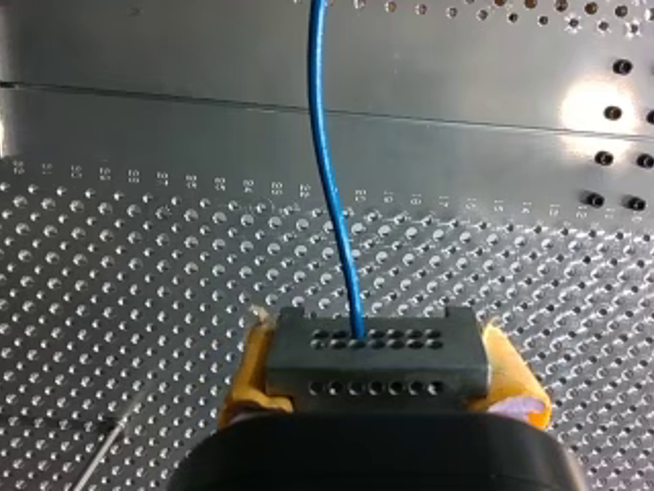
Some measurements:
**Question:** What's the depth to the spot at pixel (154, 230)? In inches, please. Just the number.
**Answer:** 17.9

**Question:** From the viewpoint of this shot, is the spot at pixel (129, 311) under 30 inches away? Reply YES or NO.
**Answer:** YES.

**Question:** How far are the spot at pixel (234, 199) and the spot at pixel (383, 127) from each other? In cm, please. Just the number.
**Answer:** 11.7

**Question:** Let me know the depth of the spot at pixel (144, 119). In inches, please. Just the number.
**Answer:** 17.0

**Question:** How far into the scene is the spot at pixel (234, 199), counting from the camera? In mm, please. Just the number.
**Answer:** 445

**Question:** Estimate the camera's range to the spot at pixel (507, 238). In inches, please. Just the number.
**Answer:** 17.4

